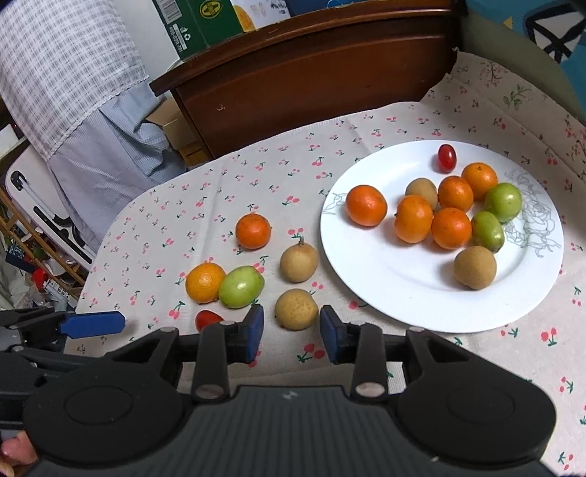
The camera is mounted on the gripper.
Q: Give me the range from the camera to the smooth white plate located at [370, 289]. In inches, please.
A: about 7 in
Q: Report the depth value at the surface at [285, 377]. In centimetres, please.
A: about 16 cm
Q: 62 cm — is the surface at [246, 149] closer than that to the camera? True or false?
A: true
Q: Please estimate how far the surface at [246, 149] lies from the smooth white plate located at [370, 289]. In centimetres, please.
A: about 30 cm
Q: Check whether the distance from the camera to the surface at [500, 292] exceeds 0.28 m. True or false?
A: false
